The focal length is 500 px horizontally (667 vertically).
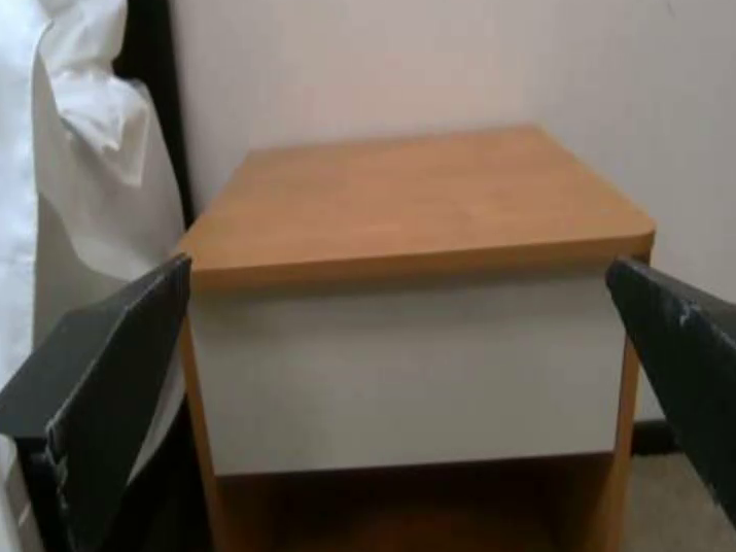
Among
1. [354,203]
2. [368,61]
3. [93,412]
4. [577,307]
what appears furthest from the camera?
[368,61]

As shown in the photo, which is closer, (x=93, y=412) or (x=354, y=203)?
(x=93, y=412)

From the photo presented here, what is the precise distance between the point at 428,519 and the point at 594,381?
13.09 inches

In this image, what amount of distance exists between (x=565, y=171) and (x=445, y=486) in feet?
1.274

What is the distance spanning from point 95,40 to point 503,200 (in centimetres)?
41.9

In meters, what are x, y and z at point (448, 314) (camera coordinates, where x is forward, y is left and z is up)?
(0.407, -0.064, -0.023)

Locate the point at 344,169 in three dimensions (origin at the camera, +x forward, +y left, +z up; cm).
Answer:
(57.3, 2.7, 9.1)

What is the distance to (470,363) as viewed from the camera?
0.421 m

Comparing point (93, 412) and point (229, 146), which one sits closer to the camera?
point (93, 412)

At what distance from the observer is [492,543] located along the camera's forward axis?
2.130ft

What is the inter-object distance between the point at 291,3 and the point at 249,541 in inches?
19.58

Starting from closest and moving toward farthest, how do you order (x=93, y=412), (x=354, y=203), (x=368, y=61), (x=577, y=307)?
(x=93, y=412) → (x=577, y=307) → (x=354, y=203) → (x=368, y=61)

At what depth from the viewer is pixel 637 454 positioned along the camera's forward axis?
33.35 inches

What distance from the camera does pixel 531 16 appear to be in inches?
25.57

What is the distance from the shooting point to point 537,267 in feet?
1.286

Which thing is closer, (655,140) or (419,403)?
(419,403)

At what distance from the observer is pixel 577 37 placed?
65.7cm

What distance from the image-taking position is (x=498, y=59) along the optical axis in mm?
665

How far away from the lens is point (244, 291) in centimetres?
40.4

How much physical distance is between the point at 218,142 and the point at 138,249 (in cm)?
25.2

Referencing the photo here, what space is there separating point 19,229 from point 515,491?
0.685m

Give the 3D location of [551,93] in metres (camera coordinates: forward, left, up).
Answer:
(0.678, -0.247, 0.185)

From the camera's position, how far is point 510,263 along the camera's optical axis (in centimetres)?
37.3
